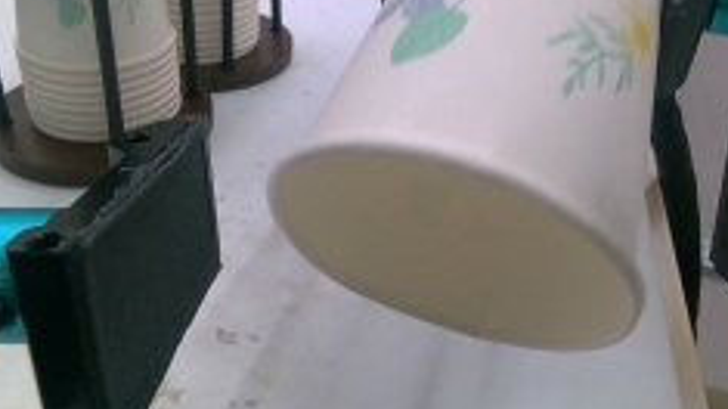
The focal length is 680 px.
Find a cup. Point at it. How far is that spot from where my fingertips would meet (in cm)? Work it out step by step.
Where the fingertips would meet: at (463, 193), depth ≈ 11.4 cm
Cup: at (494, 88), depth ≈ 9.4 cm
Forward = object depth − fingertip depth = 9.4 − 11.4 = -2.0 cm
Right of the fingertips ≈ 0.3 cm
Down from the fingertips ≈ -1.6 cm
Straight-line distance = √(forward² + right² + down²) = √((-2.0)² + 0.3² + (-1.6)²) = 2.6 cm
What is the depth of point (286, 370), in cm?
23.3
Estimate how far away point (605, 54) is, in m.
0.104
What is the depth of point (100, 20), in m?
0.274
